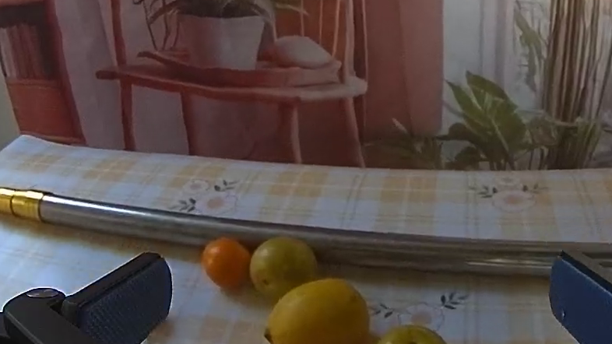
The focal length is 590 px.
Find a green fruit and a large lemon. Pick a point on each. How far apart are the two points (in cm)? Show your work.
Green fruit: pixel (283, 265), depth ≈ 38.8 cm
Large lemon: pixel (318, 320), depth ≈ 33.1 cm
Offset across the image ≈ 3.4 cm
Depth offset = 38.8 − 33.1 = 5.7 cm
Distance = √(offset across the image² + depth offset²) = √(3.4² + 5.7²) = 6.6 cm
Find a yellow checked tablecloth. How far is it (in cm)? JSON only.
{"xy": [544, 199], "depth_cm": 50.4}
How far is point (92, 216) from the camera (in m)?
0.470
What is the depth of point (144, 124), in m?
0.970
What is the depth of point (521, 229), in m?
0.468
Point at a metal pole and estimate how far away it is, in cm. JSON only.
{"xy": [466, 250], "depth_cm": 41.2}
